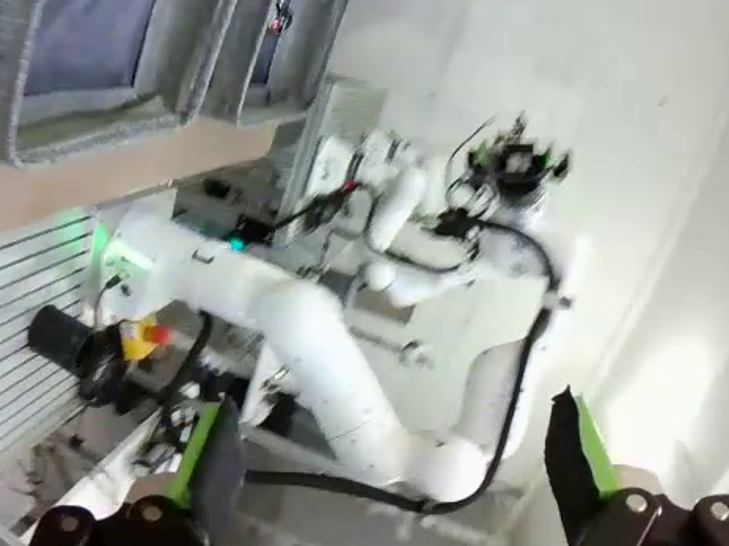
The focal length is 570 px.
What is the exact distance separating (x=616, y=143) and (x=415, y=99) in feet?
4.033

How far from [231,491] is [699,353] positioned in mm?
2813

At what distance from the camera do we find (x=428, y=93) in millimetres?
3249

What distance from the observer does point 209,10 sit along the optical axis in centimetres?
53.2

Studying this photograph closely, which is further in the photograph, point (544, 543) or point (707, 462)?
point (544, 543)

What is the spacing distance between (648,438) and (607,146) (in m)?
1.677

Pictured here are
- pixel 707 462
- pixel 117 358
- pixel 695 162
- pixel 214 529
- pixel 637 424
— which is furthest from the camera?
pixel 695 162

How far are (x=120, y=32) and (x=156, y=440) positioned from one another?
2.817 ft

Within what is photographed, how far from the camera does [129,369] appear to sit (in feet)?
3.691

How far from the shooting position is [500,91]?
10.356 feet

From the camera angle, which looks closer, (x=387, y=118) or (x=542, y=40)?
(x=542, y=40)

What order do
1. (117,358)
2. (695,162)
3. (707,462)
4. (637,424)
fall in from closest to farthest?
(117,358), (707,462), (637,424), (695,162)

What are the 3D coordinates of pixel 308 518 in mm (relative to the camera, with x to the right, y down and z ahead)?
(-327, 1448, 3146)

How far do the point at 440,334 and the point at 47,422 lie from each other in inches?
115.61

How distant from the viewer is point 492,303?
3494 millimetres

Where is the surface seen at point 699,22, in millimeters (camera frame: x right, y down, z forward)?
(2012, -1491, 2776)

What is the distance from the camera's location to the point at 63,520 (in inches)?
3.65

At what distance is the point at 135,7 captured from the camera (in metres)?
0.485

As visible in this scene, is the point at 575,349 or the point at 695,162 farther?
the point at 575,349

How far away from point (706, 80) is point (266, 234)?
273.8cm

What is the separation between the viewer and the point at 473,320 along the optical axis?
3.552m

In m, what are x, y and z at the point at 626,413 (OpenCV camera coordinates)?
(1.449, 0.783, 2.881)

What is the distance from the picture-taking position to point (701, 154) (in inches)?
117.78
